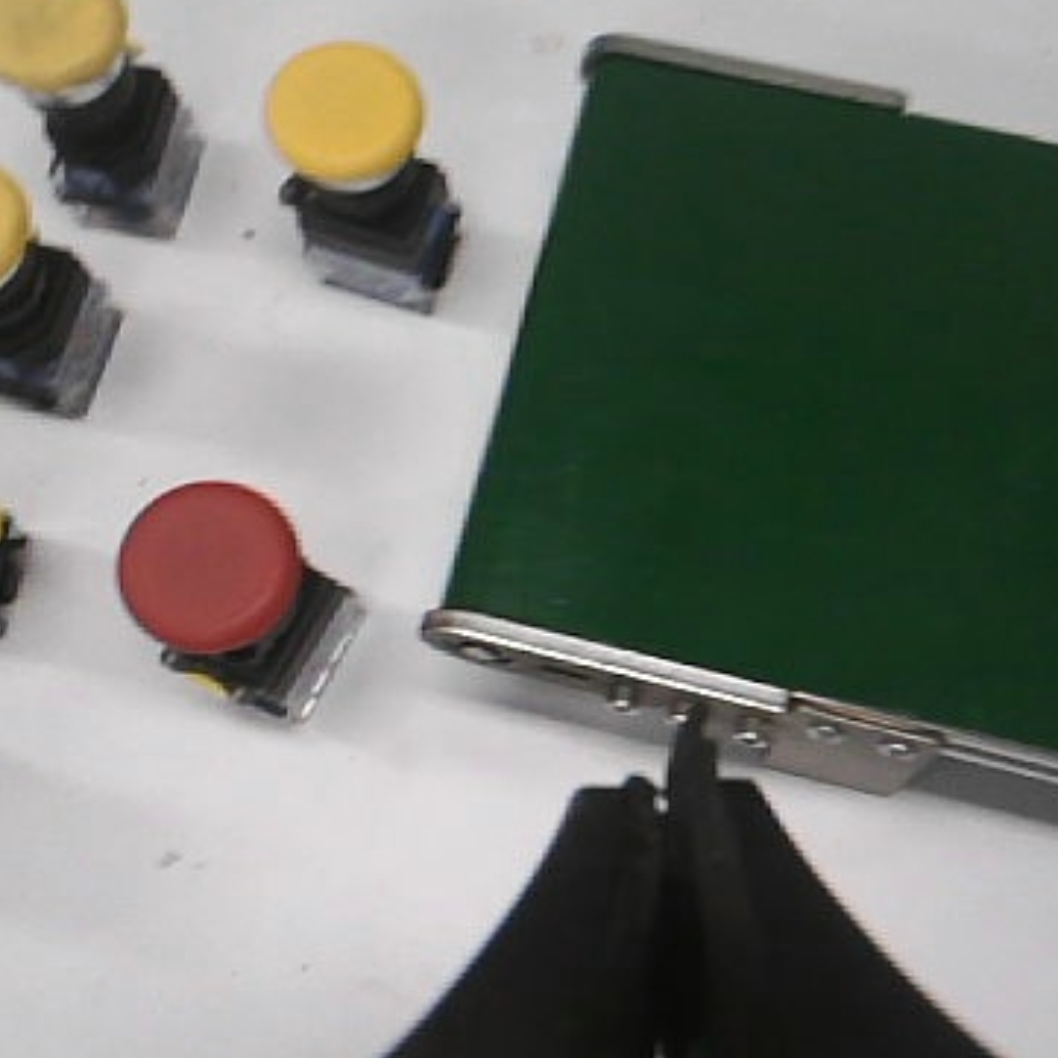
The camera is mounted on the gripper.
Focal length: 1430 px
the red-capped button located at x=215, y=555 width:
0.037 m
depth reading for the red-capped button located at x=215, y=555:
0.305 m
